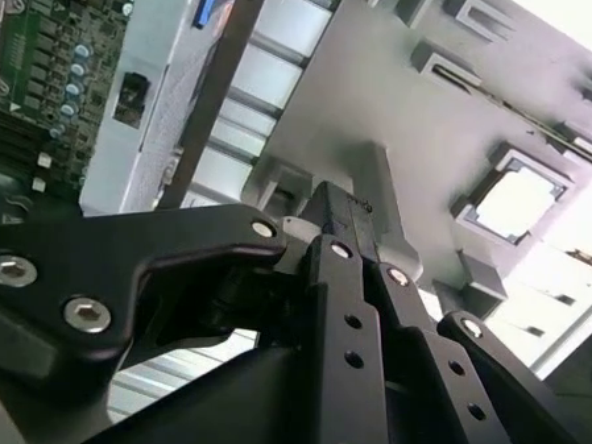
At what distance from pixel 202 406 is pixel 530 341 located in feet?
1.489

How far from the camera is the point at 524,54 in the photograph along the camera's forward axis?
33.2 centimetres

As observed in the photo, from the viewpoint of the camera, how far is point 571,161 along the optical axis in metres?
0.363

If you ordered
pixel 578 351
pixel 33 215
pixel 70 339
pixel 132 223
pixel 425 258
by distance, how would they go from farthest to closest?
pixel 578 351 > pixel 425 258 > pixel 33 215 > pixel 132 223 > pixel 70 339

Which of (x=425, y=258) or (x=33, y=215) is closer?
(x=33, y=215)

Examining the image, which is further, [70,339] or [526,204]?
[526,204]

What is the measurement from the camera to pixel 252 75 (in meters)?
0.352

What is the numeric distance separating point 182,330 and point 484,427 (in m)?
0.060

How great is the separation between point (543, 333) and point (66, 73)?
1.414 ft

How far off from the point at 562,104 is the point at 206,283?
32.3 cm

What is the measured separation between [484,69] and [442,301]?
0.566 feet

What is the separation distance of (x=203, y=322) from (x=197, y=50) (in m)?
0.167

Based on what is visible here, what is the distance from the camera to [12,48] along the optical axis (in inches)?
12.97

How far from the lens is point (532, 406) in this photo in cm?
9.9

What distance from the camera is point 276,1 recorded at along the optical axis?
12.90 inches

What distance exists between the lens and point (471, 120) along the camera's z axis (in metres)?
0.355

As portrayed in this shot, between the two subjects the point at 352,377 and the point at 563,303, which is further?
the point at 563,303

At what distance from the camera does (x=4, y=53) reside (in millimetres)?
331

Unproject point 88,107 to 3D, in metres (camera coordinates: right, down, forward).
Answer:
(-0.137, -0.076, 0.347)

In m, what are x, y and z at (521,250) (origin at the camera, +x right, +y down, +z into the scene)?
(0.176, 0.023, 0.404)

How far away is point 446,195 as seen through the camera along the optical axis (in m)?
0.382

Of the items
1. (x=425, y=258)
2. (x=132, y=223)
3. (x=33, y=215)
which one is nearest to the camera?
(x=132, y=223)

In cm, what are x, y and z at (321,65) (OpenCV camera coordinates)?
(1.6, -10.2, 34.2)
